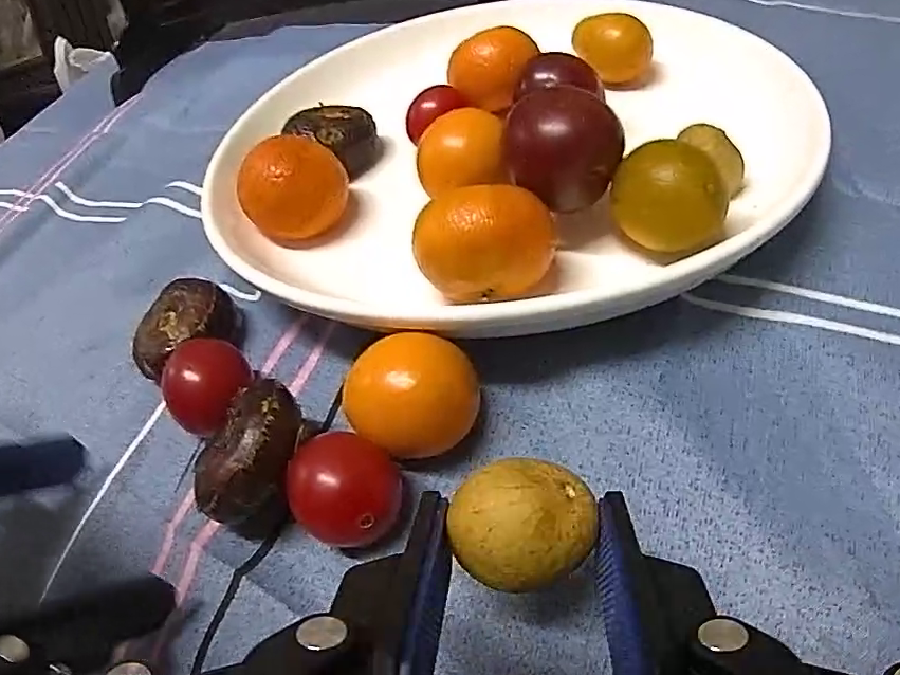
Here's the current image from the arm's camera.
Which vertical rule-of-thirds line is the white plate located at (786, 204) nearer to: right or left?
right
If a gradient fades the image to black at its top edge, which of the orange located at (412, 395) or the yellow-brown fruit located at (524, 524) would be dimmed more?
the orange
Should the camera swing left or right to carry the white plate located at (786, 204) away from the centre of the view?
left
